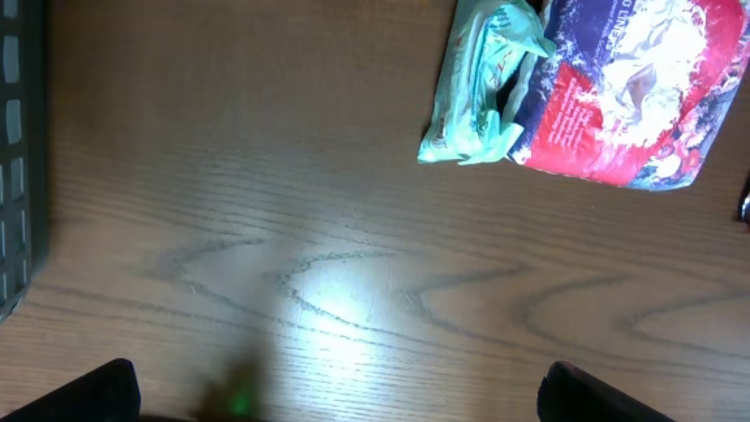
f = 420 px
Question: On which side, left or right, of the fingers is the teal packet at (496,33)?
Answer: right

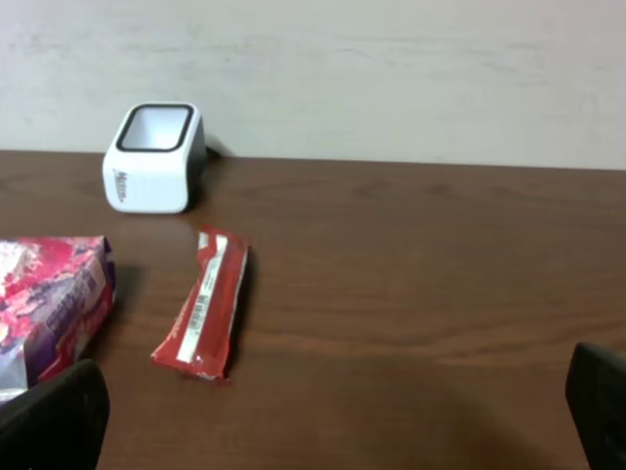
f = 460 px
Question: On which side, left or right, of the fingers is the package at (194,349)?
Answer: left

